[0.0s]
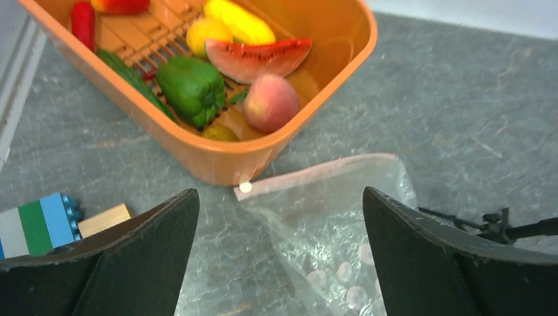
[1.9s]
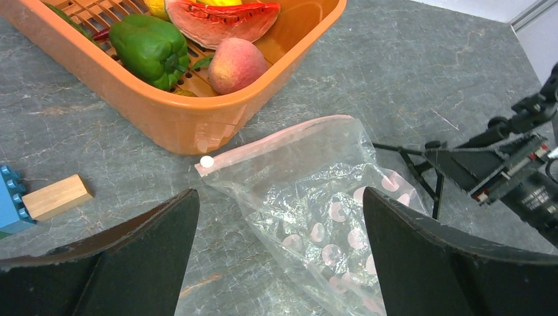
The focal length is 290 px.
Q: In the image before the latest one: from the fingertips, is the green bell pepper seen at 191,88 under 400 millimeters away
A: yes
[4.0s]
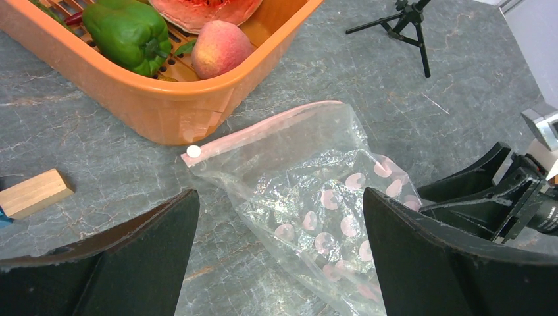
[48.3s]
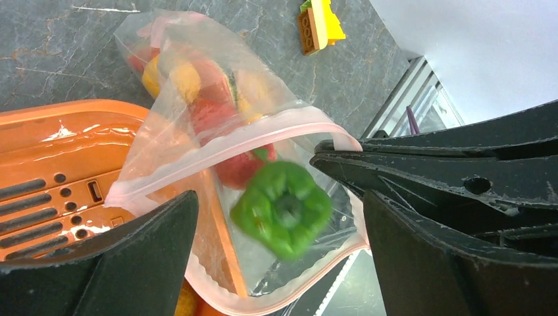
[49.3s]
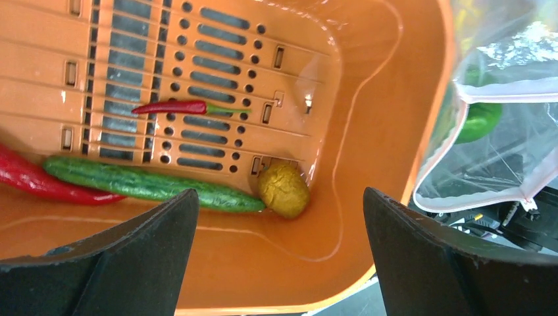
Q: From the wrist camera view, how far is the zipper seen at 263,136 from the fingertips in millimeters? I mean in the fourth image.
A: The fingertips are 36 millimeters from the zipper seen at 263,136.
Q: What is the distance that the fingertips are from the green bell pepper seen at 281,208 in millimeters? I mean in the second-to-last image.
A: approx 61 millimeters
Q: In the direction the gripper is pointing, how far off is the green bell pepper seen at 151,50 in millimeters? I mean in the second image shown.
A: I'd say 205 millimeters.
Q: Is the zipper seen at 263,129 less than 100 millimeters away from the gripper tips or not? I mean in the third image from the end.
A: no
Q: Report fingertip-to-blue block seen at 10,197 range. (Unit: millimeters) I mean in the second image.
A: 279 millimeters in a straight line.
